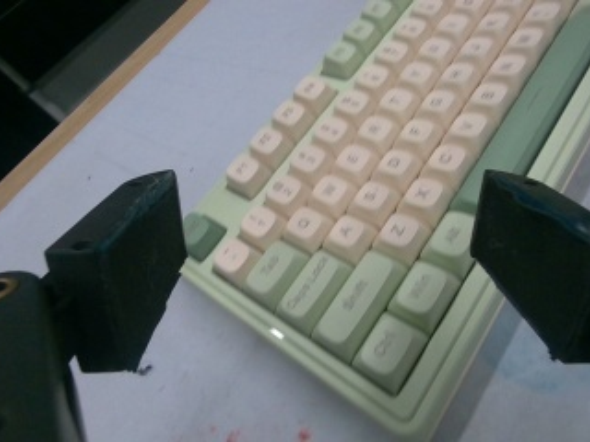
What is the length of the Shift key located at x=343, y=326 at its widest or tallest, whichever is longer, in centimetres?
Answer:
Somewhere around 3.9 centimetres.
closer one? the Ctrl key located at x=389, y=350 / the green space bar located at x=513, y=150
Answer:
That's the Ctrl key.
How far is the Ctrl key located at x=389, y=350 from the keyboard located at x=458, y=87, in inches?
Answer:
Just about 4.9 inches.
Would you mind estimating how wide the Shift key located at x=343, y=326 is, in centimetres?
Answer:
It measures about 1.6 centimetres.
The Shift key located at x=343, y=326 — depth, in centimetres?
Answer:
14.1 centimetres.
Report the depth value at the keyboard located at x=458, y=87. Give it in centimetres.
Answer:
The keyboard located at x=458, y=87 sits about 18.3 centimetres away.
